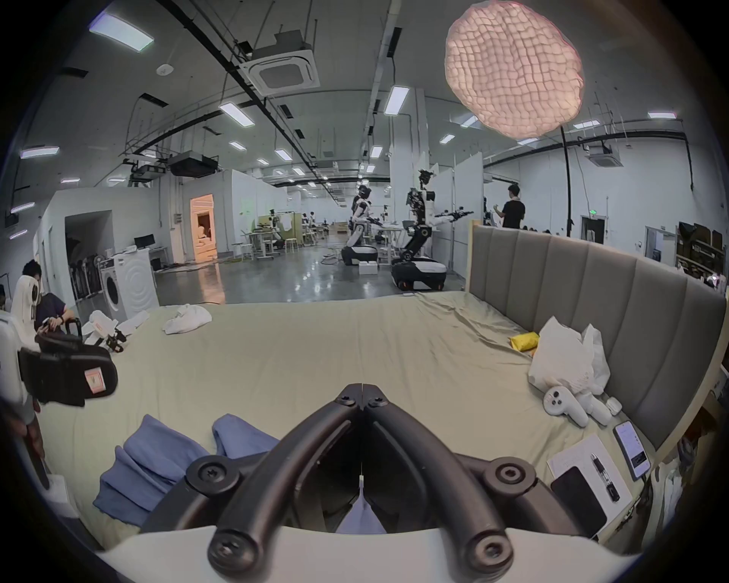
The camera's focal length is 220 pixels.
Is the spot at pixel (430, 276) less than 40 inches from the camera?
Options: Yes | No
No
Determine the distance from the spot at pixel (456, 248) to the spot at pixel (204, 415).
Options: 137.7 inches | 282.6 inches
137.7 inches
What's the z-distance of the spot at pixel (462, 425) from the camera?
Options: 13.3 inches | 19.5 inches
13.3 inches
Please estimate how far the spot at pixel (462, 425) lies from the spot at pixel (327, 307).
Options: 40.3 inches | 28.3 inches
28.3 inches
